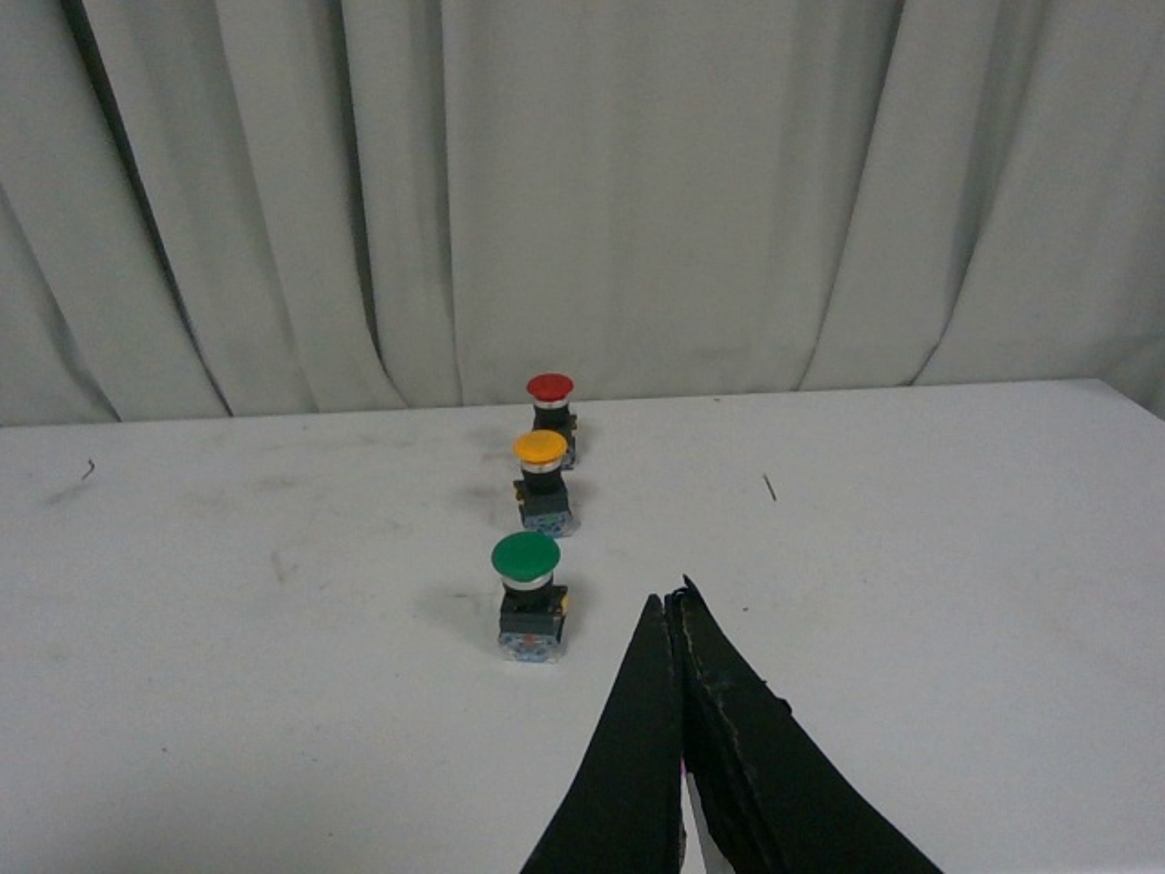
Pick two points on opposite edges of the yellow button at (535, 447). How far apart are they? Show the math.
Physical size ≈ 3.7 cm
Opposite edges: (514, 447), (567, 447)
Size in the image = 567 - 514 = 53 px
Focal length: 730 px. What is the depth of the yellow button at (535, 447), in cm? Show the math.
Depth = focal length * physical size / size in the image = 730 * 3.7 / 53 = 51.0 cm
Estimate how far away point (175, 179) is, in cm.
55.9
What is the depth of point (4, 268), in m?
0.601
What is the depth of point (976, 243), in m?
0.625
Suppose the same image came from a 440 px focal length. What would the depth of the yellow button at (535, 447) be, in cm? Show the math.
Depth = focal length * physical size / size in the image = 440 * 3.7 / 53 = 30.7 cm
